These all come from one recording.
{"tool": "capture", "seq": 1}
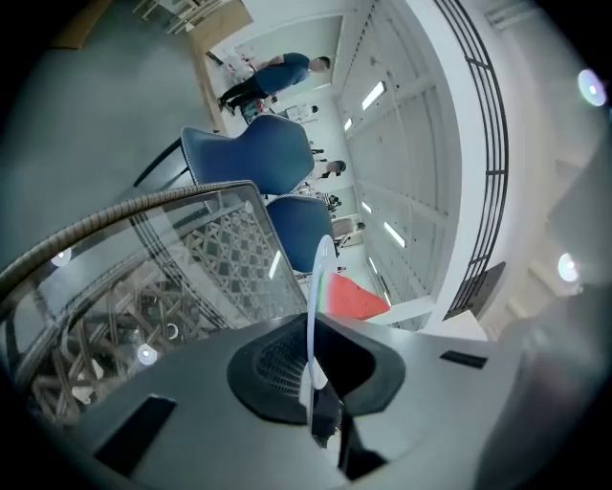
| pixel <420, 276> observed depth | 2.68 metres |
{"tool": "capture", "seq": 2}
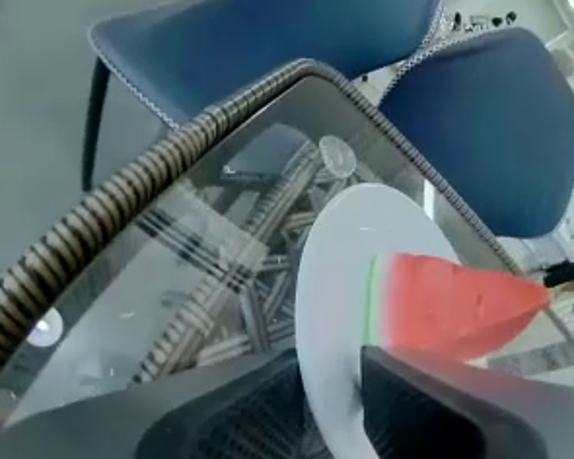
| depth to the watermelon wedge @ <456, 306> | 0.11 metres |
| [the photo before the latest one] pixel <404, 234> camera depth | 3.01 metres |
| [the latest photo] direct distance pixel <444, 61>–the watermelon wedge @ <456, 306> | 0.40 metres |
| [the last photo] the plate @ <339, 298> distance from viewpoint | 0.11 metres |
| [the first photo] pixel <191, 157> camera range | 0.38 metres |
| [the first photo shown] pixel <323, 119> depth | 4.17 metres |
